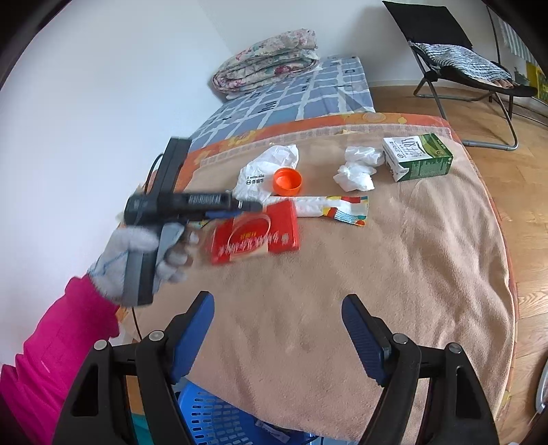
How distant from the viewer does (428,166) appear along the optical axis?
24.1cm

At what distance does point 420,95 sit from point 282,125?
1.198 metres

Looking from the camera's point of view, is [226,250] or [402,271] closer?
[402,271]

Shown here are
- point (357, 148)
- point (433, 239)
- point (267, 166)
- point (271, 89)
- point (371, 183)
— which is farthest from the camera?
point (271, 89)

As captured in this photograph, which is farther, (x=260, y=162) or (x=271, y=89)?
(x=271, y=89)

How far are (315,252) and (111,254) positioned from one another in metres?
0.260

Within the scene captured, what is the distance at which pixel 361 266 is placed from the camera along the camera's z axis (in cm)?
23.7

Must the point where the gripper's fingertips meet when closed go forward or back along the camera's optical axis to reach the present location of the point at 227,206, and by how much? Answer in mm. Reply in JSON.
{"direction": "forward", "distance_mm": 100}

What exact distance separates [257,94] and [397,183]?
1.152 metres

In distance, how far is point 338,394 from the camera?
0.556ft

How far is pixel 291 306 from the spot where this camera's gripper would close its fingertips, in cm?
12.5

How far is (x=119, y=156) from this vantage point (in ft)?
2.406

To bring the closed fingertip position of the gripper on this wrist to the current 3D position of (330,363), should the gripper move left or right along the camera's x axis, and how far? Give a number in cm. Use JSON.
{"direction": "right", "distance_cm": 5.7}

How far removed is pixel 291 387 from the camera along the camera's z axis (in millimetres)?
191

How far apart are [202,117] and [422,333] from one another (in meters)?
1.480

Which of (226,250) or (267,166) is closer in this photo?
(226,250)

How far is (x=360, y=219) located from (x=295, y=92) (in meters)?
0.853

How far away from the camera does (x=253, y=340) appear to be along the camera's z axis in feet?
0.779

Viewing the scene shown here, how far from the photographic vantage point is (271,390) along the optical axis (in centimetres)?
19.6

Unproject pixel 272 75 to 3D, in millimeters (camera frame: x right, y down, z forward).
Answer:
(-21, -1050, 1065)

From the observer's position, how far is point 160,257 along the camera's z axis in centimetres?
22.8

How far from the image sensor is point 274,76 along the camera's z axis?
1.072 meters

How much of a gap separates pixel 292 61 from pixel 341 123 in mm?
956

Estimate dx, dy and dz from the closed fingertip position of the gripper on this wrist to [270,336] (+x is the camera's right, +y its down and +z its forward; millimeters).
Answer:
(-7, 81, 103)

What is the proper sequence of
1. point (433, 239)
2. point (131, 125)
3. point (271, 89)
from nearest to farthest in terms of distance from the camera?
point (433, 239) < point (131, 125) < point (271, 89)

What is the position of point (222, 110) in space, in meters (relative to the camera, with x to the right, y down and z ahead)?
(-0.343, -0.822, 1.153)

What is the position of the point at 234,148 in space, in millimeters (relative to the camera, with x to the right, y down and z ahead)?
(-113, -247, 535)
